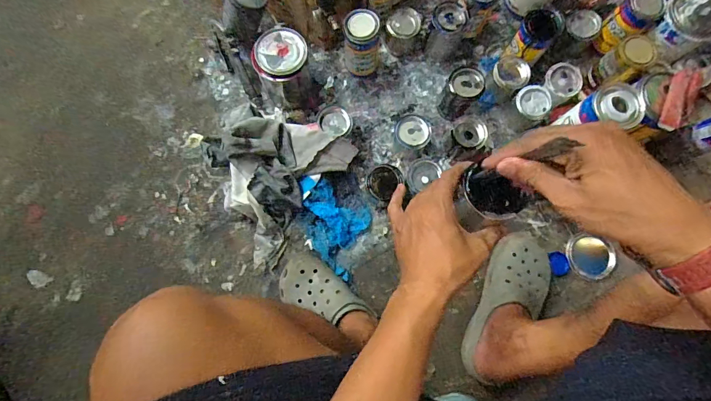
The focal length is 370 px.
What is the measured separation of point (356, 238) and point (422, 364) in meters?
0.440

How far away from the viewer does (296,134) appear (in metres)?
0.731

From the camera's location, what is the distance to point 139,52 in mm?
835

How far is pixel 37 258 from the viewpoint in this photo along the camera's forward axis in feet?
2.365

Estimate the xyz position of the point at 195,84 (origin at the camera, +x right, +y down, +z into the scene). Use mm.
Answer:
(-355, -258, 826)

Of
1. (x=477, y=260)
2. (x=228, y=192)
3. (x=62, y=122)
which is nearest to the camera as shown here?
(x=477, y=260)

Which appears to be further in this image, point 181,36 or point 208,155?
point 181,36

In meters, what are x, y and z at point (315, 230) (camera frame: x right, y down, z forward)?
(-0.079, 0.059, 0.739)

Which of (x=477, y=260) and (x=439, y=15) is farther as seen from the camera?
(x=439, y=15)

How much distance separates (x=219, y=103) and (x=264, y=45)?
7.37 inches

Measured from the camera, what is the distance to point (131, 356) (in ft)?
0.897

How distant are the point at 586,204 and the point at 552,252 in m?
0.537

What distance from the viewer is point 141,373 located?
0.874 ft

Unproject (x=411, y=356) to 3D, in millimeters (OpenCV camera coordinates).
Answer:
(49, 137, 326)

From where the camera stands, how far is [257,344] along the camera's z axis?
308 millimetres

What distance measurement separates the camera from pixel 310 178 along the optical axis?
0.736 m

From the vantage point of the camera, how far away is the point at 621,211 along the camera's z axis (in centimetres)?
27.3

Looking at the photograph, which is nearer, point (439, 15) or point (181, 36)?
point (439, 15)

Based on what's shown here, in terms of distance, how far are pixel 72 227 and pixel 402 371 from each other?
2.511ft

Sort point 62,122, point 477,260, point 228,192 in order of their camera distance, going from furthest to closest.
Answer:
point 62,122
point 228,192
point 477,260

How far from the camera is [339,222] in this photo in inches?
28.69

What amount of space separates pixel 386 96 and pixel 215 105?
1.231 feet

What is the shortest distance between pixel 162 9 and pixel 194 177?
397 millimetres
